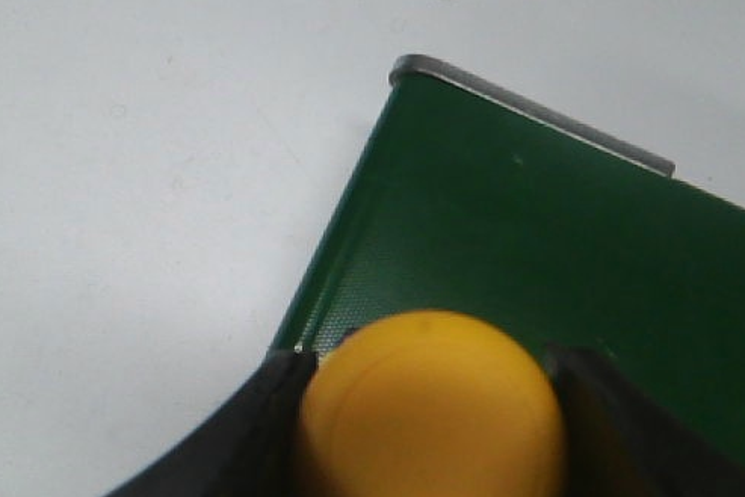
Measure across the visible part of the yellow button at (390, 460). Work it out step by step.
Physical size ≈ 3.8 cm
Edge pixels: (296, 460), (564, 460)
Apparent size = 564 - 296 = 268 px
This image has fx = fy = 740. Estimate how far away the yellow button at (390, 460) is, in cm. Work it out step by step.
Depth = focal length * physical size / apparent size = 740 * 3.8 / 268 = 10.5 cm
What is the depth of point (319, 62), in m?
0.271
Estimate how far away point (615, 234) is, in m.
0.196
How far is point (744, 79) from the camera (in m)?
0.295
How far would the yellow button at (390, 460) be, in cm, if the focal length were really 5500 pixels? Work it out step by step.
Depth = focal length * physical size / apparent size = 5500 * 3.8 / 268 = 78.0 cm
